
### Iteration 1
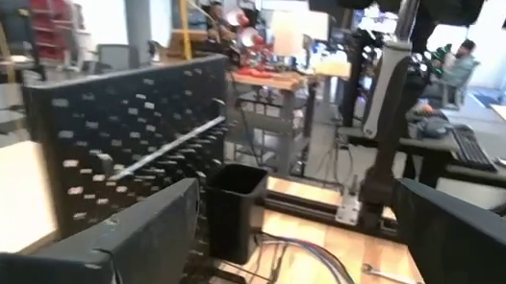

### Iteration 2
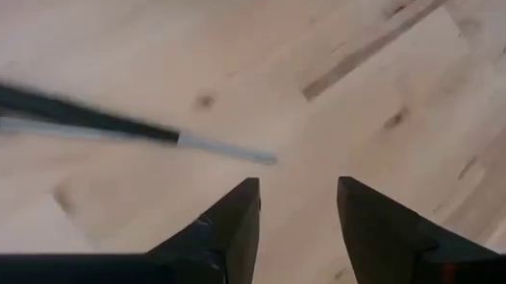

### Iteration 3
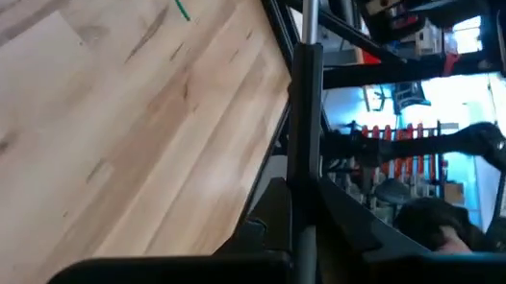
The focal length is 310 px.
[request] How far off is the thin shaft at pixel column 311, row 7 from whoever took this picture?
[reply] around 0.099 metres
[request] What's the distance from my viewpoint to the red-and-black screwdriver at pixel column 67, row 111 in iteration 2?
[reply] around 0.176 metres
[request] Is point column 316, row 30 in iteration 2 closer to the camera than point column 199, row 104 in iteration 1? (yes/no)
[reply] yes
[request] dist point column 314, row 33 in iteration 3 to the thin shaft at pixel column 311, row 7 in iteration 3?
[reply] around 0.009 metres
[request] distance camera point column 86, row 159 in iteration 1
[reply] around 0.275 metres
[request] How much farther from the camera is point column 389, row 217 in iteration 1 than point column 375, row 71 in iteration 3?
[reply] 0.183 metres
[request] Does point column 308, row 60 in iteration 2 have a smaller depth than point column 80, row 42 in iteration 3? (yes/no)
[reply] yes
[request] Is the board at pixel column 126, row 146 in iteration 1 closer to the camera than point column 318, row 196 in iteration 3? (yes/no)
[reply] no
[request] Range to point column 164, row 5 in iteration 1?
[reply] around 5.595 metres
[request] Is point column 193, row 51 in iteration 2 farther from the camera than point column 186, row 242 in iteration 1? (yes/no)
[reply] yes
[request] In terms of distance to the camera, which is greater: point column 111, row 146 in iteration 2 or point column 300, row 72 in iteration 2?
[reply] point column 300, row 72 in iteration 2
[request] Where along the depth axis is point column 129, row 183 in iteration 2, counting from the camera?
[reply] around 0.179 metres
